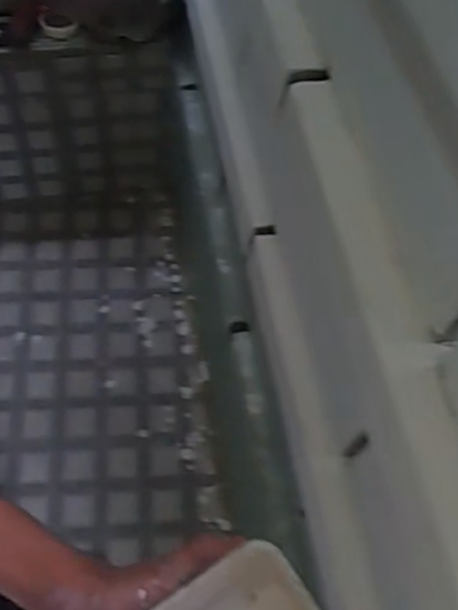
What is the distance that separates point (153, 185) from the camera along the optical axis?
1880 mm

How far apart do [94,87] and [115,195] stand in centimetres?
38.9

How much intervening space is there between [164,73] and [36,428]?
871 mm

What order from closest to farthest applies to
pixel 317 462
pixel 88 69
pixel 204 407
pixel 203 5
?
pixel 317 462 < pixel 203 5 < pixel 88 69 < pixel 204 407

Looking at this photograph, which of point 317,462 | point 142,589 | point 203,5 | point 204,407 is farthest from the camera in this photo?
point 204,407

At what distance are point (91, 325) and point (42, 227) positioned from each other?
313 millimetres

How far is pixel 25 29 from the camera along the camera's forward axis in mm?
1377

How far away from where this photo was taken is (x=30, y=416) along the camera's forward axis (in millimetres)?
1557

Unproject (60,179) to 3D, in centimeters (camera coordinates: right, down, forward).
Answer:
(-44.9, -33.6, 173.5)

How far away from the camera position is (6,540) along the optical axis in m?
0.47

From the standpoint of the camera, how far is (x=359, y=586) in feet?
2.52

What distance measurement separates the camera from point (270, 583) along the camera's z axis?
0.49 meters

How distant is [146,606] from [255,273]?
0.57m

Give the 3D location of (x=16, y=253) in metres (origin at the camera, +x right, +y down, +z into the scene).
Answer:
(-0.559, -0.137, 1.722)

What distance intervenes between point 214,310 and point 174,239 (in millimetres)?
242

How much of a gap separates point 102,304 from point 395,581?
113.4cm

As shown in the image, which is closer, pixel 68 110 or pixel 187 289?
pixel 68 110

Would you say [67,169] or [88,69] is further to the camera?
[67,169]

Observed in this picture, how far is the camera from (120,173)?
1.84 meters

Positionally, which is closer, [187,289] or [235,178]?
[235,178]

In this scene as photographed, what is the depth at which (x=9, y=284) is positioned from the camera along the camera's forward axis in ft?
5.54

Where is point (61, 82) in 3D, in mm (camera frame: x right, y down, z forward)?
(-375, -499, 1440)

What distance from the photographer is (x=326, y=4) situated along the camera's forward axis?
73.6 cm
